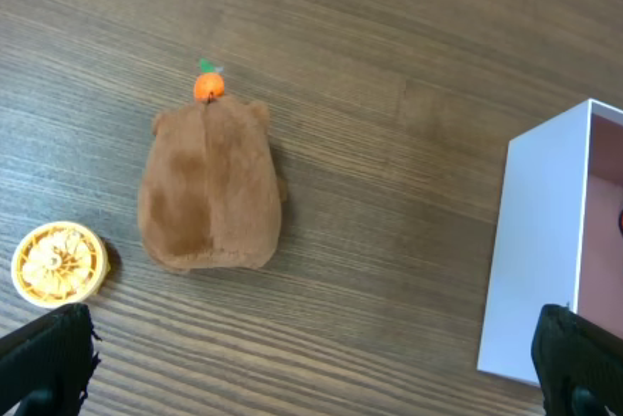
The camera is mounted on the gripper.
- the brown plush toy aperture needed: 73 millimetres
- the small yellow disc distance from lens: 271 millimetres
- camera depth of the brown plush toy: 251 millimetres
